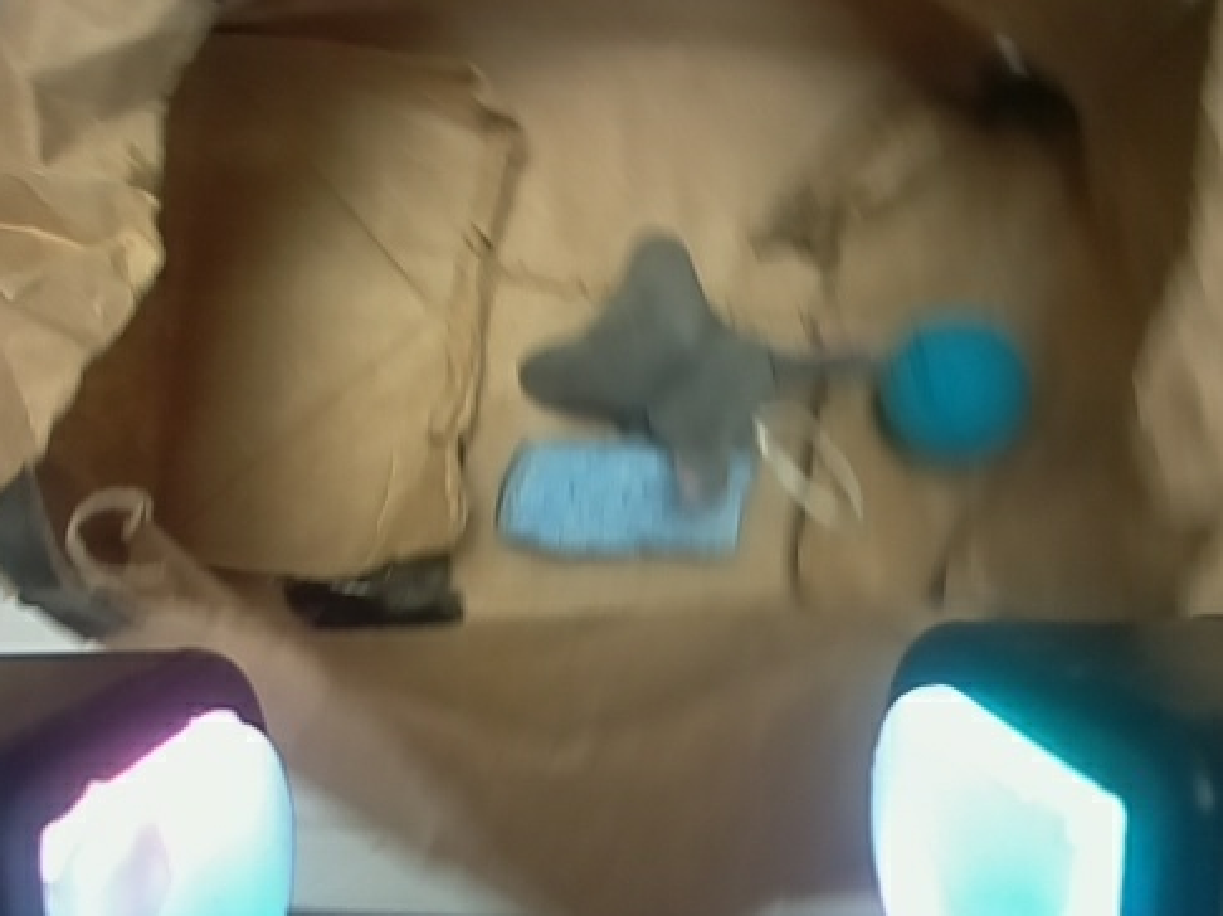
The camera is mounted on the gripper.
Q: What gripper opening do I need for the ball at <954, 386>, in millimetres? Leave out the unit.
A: 40
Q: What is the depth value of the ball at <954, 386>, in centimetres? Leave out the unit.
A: 22.4
